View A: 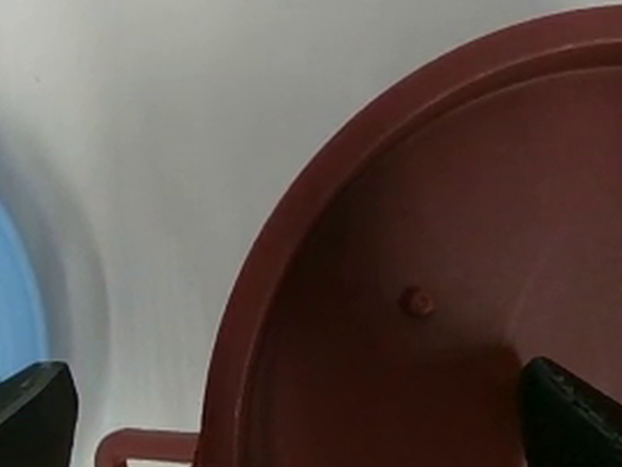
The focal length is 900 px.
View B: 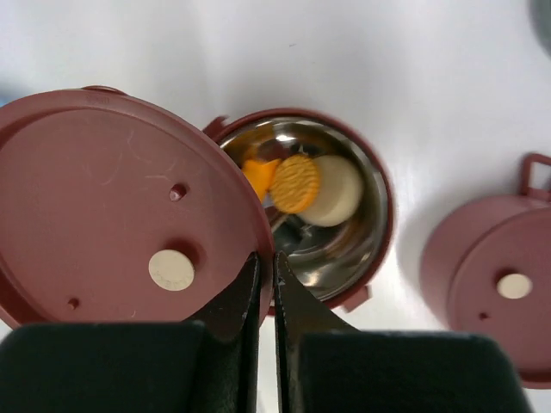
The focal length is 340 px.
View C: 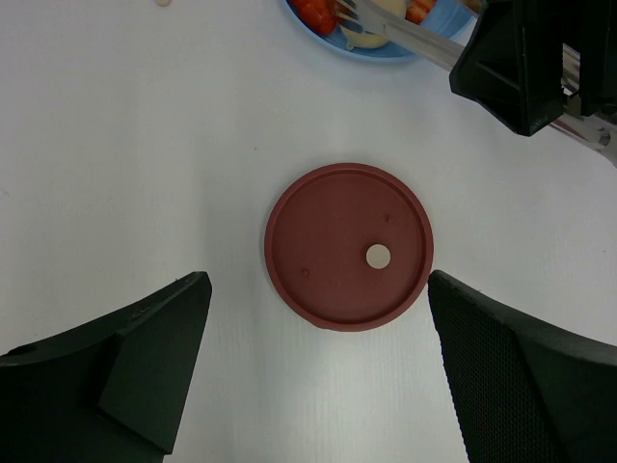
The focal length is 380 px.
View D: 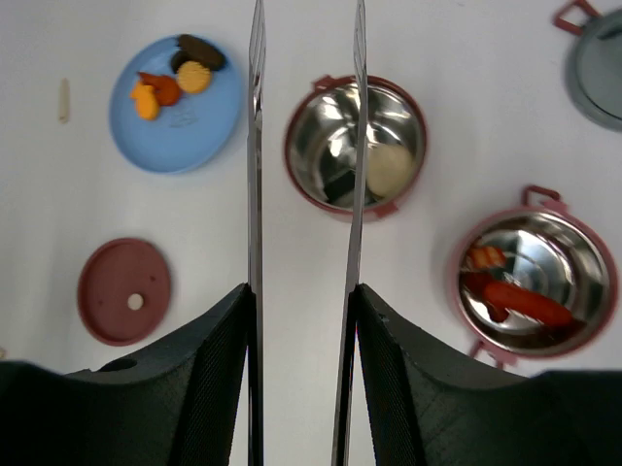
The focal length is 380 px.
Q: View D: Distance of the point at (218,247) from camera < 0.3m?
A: No.
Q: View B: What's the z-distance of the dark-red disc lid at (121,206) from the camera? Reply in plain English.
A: Looking through the camera, the dark-red disc lid at (121,206) is about 0.140m away.
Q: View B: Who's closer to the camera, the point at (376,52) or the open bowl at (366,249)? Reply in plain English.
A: In the depth comparison of the point at (376,52) and the open bowl at (366,249), the closer one is the open bowl at (366,249).
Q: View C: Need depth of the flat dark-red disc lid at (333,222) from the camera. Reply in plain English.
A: The flat dark-red disc lid at (333,222) has a depth from the camera of 0.333m.
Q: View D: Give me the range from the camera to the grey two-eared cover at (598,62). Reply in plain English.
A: Relative to the camera, the grey two-eared cover at (598,62) sits at a depth of 0.412m.
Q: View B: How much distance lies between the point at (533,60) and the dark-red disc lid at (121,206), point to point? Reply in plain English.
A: Taking depth into account, the point at (533,60) and the dark-red disc lid at (121,206) are 0.339m apart.
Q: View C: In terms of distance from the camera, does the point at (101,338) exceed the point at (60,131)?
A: No.
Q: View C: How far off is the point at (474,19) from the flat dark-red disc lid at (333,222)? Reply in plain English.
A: The flat dark-red disc lid at (333,222) and the point at (474,19) are 0.233m apart.
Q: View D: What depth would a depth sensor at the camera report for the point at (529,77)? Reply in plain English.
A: From the lens, the point at (529,77) is about 0.438m away.
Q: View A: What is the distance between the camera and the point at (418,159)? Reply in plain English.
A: Measured from the camera, the point at (418,159) is 0.148m away.
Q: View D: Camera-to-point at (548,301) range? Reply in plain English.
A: The distance between the lens and the point at (548,301) is 0.378m.
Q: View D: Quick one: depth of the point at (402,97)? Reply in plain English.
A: The camera sees the point at (402,97) at a depth of 0.373m.
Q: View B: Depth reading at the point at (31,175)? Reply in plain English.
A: From the lens, the point at (31,175) is about 0.138m away.
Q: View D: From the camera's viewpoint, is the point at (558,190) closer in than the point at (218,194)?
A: Yes.
